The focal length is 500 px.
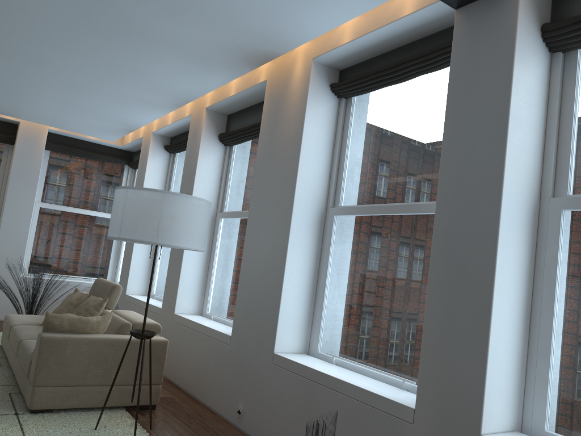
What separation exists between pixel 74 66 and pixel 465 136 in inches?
155

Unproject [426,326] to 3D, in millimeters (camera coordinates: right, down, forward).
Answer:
(723, 575, 2664)

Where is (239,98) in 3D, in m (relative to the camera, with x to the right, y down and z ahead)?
(-0.53, -1.24, 5.23)

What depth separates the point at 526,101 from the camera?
2553 millimetres

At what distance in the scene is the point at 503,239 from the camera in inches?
95.6

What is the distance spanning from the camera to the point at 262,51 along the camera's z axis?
4.01m

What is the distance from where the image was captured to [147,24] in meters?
3.80

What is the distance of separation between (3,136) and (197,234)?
227 inches

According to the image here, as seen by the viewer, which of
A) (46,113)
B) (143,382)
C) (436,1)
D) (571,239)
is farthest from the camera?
(46,113)

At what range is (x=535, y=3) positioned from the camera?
261cm

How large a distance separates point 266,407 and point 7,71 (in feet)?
14.4

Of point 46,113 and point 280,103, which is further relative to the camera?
point 46,113

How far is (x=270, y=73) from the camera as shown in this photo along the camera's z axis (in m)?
4.58

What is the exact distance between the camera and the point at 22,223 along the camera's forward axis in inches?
303

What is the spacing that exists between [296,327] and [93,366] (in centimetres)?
161

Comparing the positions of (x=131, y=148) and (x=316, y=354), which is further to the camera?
(x=131, y=148)

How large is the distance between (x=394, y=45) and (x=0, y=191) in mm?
6788

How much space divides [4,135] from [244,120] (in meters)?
4.46

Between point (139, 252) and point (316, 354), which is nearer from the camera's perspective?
point (316, 354)

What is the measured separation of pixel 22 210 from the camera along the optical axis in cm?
768

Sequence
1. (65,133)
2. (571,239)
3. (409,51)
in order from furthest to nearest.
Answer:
(65,133)
(409,51)
(571,239)

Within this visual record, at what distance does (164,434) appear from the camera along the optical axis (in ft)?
12.1

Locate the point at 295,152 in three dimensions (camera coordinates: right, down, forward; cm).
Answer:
(4, -52, 401)
